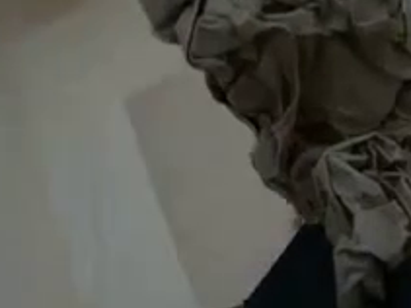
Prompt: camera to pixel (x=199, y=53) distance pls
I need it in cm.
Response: ~10.4 cm

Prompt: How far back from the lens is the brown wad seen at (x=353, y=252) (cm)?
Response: ~8.8 cm

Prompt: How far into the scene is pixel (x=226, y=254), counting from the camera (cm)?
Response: ~24.4 cm

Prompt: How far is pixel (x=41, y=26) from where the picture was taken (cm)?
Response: ~32.3 cm

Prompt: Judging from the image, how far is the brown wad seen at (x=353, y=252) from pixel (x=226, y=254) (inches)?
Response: ~6.3 in

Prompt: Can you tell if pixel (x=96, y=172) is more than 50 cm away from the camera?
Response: No

